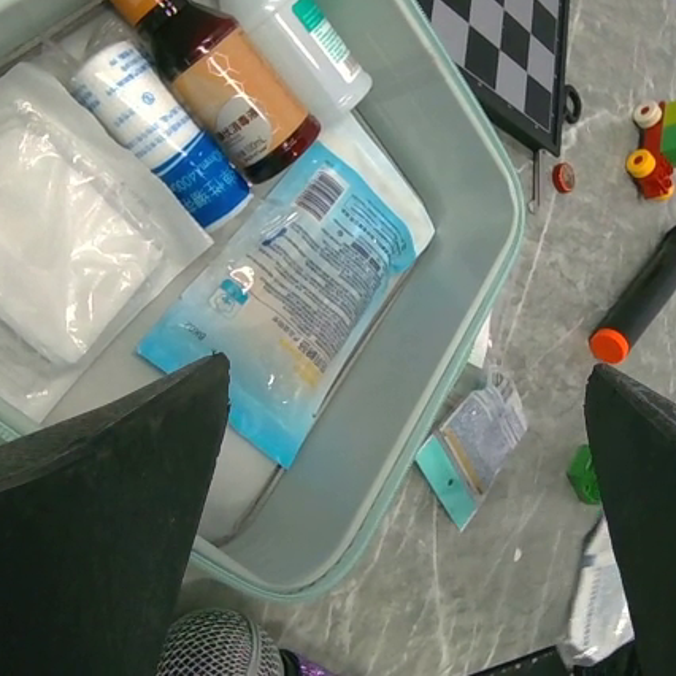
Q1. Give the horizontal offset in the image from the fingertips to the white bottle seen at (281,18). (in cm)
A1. 6.6 cm to the left, more or less.

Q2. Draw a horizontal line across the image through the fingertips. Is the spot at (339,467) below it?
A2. Yes.

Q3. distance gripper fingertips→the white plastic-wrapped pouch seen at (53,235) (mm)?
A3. Around 167 mm, I'd say.

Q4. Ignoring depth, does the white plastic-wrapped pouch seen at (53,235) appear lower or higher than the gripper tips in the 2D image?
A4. The white plastic-wrapped pouch seen at (53,235) is higher in the 2D image.

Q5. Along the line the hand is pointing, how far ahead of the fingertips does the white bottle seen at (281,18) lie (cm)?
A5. I'd say 20.4 cm.

